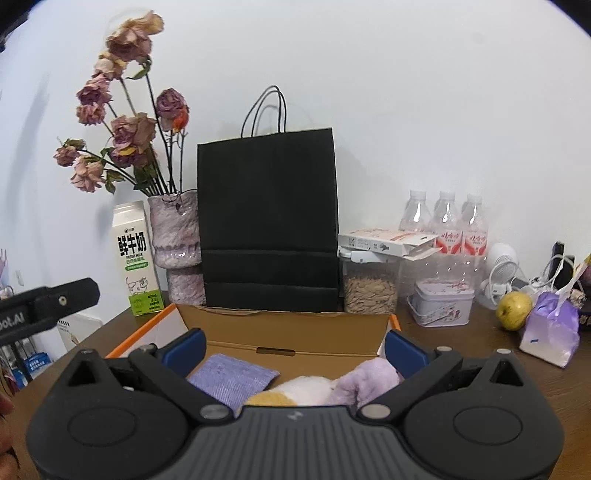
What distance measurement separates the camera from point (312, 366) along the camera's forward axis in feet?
1.181

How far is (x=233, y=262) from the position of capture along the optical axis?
1.624ft

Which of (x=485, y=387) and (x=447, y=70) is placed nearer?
(x=485, y=387)

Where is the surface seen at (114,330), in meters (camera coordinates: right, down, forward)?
(-0.365, 0.129, 0.454)

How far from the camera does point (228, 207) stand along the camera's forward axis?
18.45 inches

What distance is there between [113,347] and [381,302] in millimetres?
492

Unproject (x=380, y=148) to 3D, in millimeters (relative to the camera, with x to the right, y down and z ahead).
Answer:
(164, -232, 486)

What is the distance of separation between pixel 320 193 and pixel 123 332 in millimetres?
447

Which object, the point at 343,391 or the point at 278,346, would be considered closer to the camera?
the point at 343,391

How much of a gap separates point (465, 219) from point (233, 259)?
0.461 m

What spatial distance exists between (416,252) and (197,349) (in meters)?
0.371

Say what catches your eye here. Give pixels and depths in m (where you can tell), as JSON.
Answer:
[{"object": "open cardboard box", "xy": [296, 334], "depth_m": 0.381}, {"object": "milk carton", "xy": [137, 259], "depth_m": 0.490}, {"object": "purple cloth", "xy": [233, 373], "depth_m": 0.308}, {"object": "purple bag", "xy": [552, 329]}, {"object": "yellow-green fruit", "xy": [515, 310], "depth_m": 0.349}, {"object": "black paper bag", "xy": [268, 222], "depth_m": 0.460}]

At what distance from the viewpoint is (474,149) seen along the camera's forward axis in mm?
441

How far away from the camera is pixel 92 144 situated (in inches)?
23.59

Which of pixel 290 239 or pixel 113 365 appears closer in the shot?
pixel 113 365

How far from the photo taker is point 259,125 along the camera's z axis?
0.515 meters

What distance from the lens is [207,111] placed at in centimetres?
52.2

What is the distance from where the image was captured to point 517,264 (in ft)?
1.393
